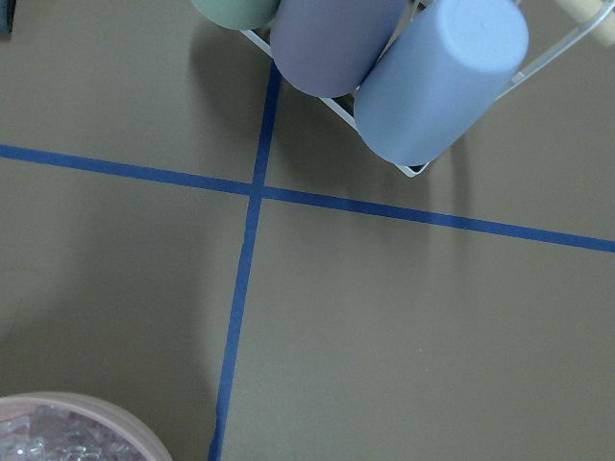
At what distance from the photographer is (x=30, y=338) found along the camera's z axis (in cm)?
34.8

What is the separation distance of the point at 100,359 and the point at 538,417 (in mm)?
370

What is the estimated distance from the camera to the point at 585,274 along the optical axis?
394 mm

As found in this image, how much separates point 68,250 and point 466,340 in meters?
0.34

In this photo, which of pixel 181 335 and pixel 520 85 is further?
pixel 520 85

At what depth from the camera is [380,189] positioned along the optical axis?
1.250 feet

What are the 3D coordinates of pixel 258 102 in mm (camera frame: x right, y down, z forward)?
(-43, -107, 375)

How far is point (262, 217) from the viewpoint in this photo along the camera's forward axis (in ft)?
1.22

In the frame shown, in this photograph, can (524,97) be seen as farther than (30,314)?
Yes

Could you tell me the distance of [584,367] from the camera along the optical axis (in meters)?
0.39

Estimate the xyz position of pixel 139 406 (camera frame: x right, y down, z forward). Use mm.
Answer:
(-134, 141, 353)

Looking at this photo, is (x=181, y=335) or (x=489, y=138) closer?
(x=181, y=335)

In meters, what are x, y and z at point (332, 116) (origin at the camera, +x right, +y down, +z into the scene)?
(0.021, -0.096, 0.380)

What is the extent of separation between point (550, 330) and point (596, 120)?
195 mm

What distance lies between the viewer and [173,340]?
1.175ft

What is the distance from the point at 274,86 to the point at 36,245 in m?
0.23

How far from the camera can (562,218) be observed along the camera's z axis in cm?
39.5

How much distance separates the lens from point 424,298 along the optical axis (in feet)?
1.25

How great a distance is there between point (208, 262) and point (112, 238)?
0.08 metres

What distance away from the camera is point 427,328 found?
1.241 ft

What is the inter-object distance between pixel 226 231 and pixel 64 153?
14.4 centimetres
